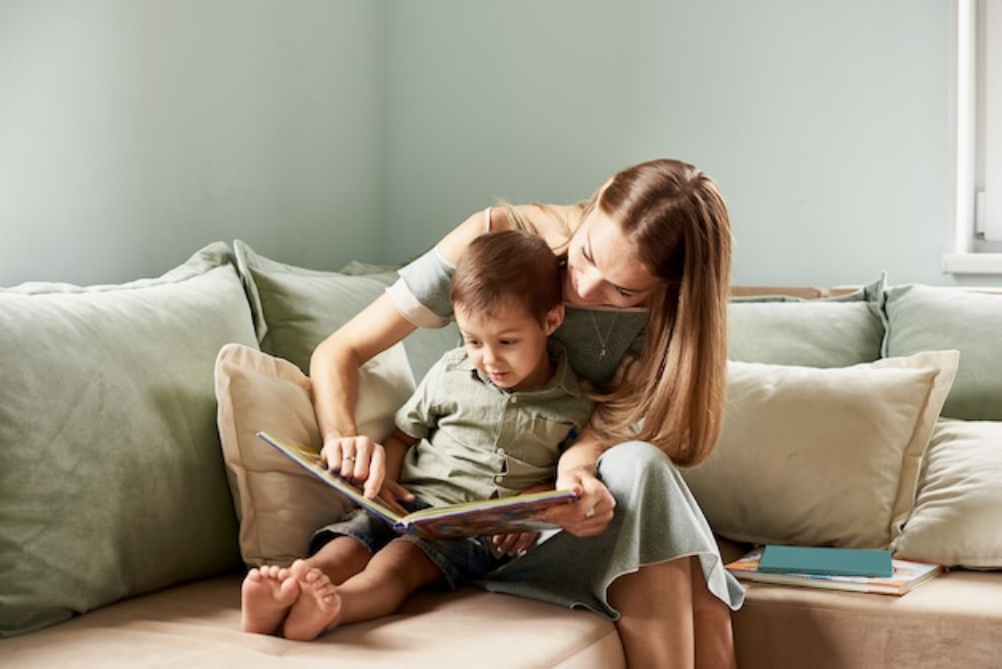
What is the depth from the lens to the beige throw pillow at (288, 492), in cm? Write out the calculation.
Edge pixels: (246, 346), (248, 566)
True span across the view ≈ 30.6 cm
Span in the image = √((248 - 246)² + (566 - 346)²) = 220 px
Focal length ≈ 1280 px
Distance from the camera = focal length · true span / span in the image = 1280 · 30.6 / 220 = 178.0 cm
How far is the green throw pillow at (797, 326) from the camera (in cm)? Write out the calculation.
Edge pixels: (728, 342), (884, 317)
True span across the view ≈ 29.4 cm
Span in the image = √((884 - 728)² + (342 - 317)²) = 158 px
Distance from the camera = focal length · true span / span in the image = 1280 · 29.4 / 158 = 238.2 cm
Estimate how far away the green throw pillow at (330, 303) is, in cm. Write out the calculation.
Edge pixels: (250, 302), (457, 339)
True span across the view ≈ 35.9 cm
Span in the image = √((457 - 250)² + (339 - 302)²) = 210 px
Distance from the camera = focal length · true span / span in the image = 1280 · 35.9 / 210 = 218.8 cm
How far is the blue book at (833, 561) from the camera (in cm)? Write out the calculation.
Edge pixels: (760, 558), (892, 564)
True span across the view ≈ 19.7 cm
Span in the image = √((892 - 760)² + (564 - 558)²) = 132 px
Distance from the camera = focal length · true span / span in the image = 1280 · 19.7 / 132 = 191.0 cm
